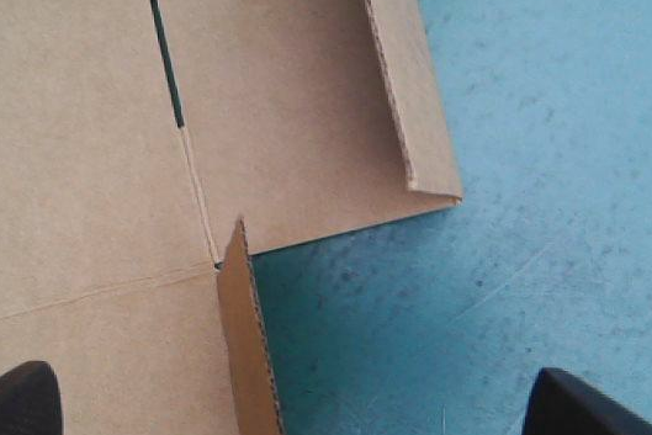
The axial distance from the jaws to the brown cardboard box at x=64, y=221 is 152 mm.
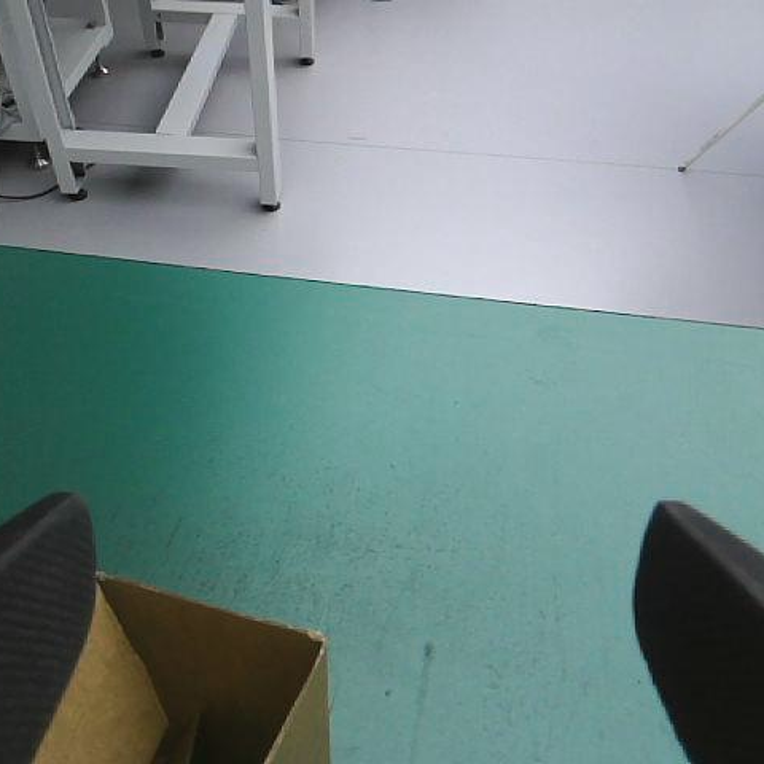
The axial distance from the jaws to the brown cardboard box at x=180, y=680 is 217 mm.
